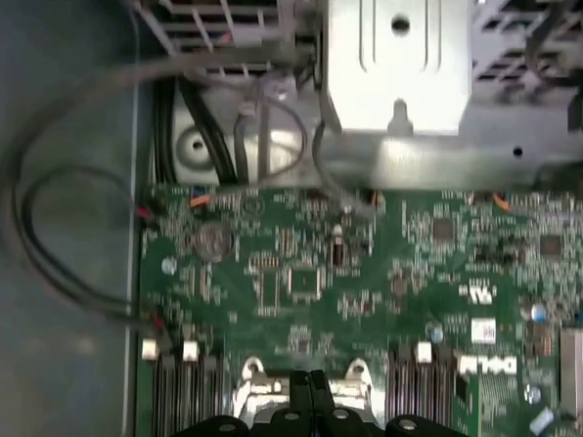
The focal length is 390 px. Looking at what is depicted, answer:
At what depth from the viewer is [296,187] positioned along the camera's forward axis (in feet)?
0.683

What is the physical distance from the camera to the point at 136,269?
206 mm

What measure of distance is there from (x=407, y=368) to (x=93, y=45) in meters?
0.211

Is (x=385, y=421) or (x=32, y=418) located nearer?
(x=32, y=418)

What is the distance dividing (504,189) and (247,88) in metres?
0.157

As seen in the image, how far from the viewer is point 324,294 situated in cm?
20.5

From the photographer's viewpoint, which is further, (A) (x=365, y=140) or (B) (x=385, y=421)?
(A) (x=365, y=140)

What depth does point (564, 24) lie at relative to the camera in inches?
6.15

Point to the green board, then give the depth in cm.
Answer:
[303, 280], 20.5 cm

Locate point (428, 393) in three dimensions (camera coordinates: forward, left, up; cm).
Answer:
(19.7, -7.1, -9.1)

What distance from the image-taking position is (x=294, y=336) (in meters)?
0.204

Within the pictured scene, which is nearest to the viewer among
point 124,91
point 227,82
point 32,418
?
point 32,418

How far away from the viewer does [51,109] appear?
0.388 feet

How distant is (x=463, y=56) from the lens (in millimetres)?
128

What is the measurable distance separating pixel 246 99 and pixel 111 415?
7.03 inches

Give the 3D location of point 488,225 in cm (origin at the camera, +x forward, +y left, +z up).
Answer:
(20.5, -10.5, -0.4)

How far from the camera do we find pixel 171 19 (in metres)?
0.158

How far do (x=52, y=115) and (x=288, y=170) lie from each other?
0.124m
